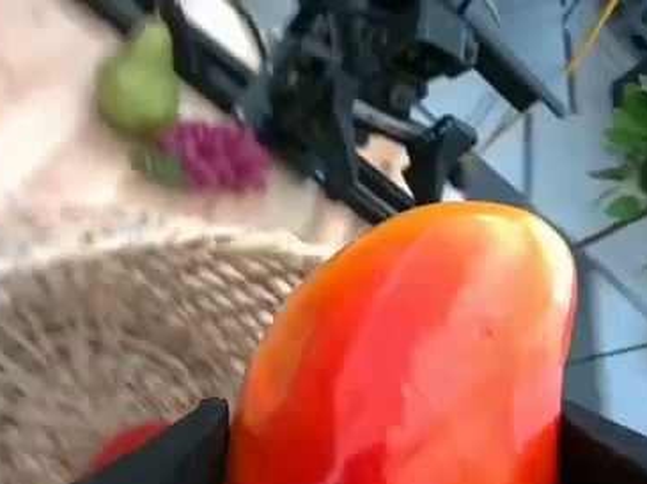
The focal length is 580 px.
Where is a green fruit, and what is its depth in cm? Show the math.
Position in the image: (137, 89)
Edges: (96, 88), (176, 109)
Size in the image = sqrt((176 - 96)^2 + (109 - 88)^2) = 83 px
Actual size: about 7.0 cm
Distance = focal length * actual size / size in the image = 580 * 7.0 / 83 = 48.9 cm
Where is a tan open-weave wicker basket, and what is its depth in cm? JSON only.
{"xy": [101, 327], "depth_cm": 42.0}
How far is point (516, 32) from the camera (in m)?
0.91
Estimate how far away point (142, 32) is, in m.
0.49
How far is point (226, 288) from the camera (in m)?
0.41
